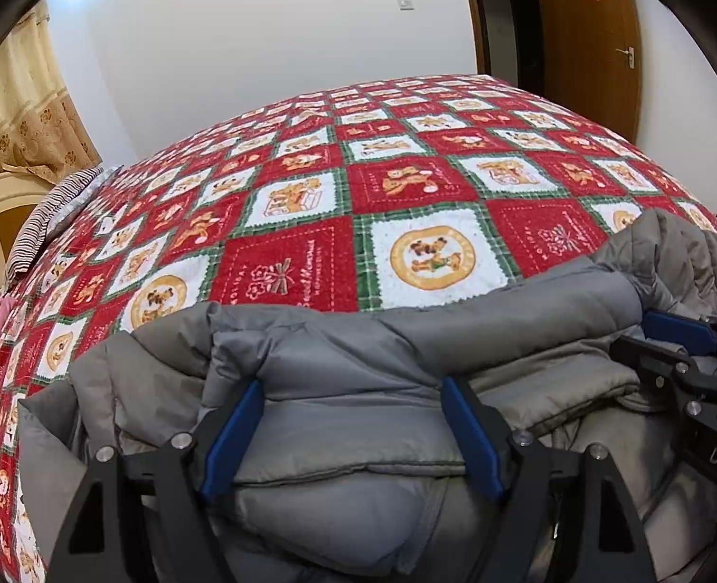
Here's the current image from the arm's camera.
Which has more distance from the camera: the surface at (x=317, y=353) or the surface at (x=162, y=88)? -> The surface at (x=162, y=88) is the farther one.
Depth of the surface at (x=297, y=231) from the viewer, in mm? A rough figure will do. -> Depth: 189 mm.
Please report the distance between the lens and the surface at (x=547, y=232). Report lengths in mm. A rough figure will do. -> Around 160 mm.
Estimate how far from the lens the surface at (x=151, y=143) is. Report lengths in mm. A rough figure will do. -> 1423 mm from the camera.
Would you say the surface at (x=591, y=246) or the surface at (x=288, y=66) is farther from the camera? -> That's the surface at (x=288, y=66).
